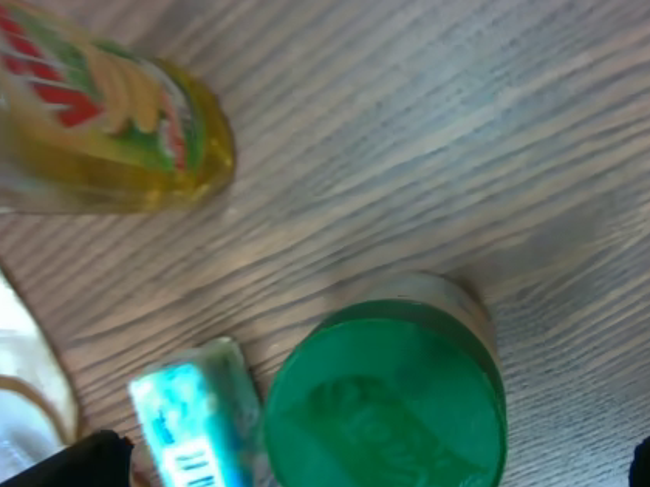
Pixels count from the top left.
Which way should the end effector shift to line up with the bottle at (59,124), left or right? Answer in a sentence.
That's left.
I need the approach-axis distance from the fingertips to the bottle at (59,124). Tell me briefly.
About 2.2 in along the axis.
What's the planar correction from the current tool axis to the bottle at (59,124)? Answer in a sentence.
Move 3.3 in left and 2.1 in up.
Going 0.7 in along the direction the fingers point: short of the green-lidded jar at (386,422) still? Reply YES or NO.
YES.
